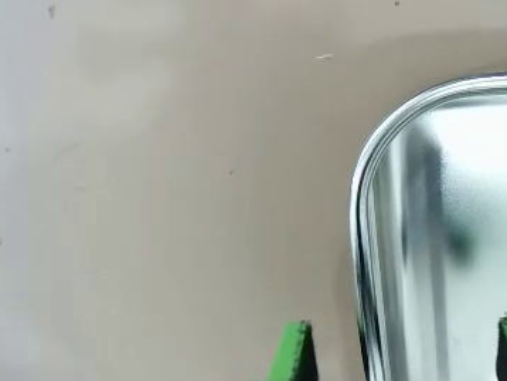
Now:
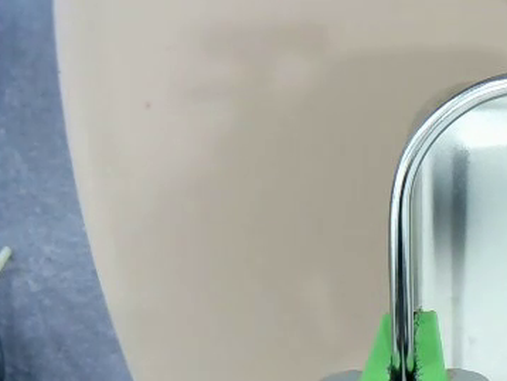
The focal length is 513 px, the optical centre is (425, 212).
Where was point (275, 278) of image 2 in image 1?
out of view
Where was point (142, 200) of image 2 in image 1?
[25, 368]
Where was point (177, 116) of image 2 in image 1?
[43, 262]
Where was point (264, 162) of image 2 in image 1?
[190, 338]
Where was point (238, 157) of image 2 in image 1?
[148, 330]
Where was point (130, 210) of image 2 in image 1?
[15, 377]
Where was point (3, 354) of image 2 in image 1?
out of view
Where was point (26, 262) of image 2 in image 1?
out of view
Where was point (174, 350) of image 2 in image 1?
out of view
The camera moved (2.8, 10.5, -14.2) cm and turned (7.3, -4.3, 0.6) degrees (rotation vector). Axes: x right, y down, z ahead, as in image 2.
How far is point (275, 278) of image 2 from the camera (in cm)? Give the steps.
In image 1: out of view, so can't triangulate
Depth by eye ≈ 34.3 cm
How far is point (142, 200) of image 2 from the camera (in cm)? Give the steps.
In image 1: (25, 368)
Lens distortion: too large to triangulate
Depth by eye ≈ 32.3 cm
